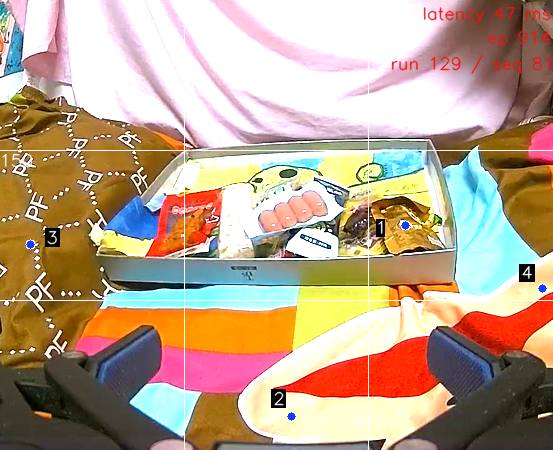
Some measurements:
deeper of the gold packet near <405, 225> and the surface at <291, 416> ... the gold packet near <405, 225>
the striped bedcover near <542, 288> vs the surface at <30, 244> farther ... the surface at <30, 244>
